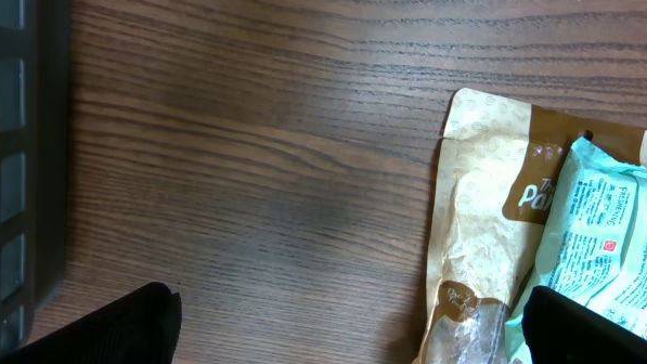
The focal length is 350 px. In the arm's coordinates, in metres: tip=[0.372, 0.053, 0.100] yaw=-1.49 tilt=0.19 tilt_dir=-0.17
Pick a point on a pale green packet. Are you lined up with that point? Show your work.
Pale green packet: pixel (612, 254)
Where the gripper would land: (332, 188)
Gap right in the image ≈ 0.141 m
Gap up in the image ≈ -0.023 m
Image right, in the arm's axes = (cos(yaw), sin(yaw)) = (cos(-1.49), sin(-1.49)) = (0.081, -0.997)
Image up, in the arm's axes = (-sin(yaw), cos(yaw)) = (0.997, 0.081)
Move = gap right × image right + gap up × image up = 0.141 × (0.081, -0.997) + (-0.023) × (0.997, 0.081) = (-0.012, -0.142) m
New position = tip + move = (0.372, 0.053) + (-0.012, -0.142) = (0.360, -0.089) m
Length of the move = √((-0.012)² + (-0.142)²) = 0.143 m
Lined up (within 0.02 m)? 0.143 ≥ 0.02, so no
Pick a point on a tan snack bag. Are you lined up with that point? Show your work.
Tan snack bag: pixel (508, 140)
Where the gripper would land: (332, 188)
Gap right in the image ≈ 0.095 m
Gap up in the image ≈ 0.028 m
Image right, in the arm's axes = (cos(yaw), sin(yaw)) = (cos(-1.49), sin(-1.49)) = (0.081, -0.997)
Image up, in the arm's axes = (-sin(yaw), cos(yaw)) = (0.997, 0.081)
Move = gap right × image right + gap up × image up = 0.095 × (0.081, -0.997) + 0.028 × (0.997, 0.081) = (0.036, -0.092) m
New position = tip + move = (0.372, 0.053) + (0.036, -0.092) = (0.408, -0.039) m
Length of the move = √(0.036² + (-0.092)²) = 0.099 m
Lined up (within 0.02 m)? 0.099 ≥ 0.02, so no
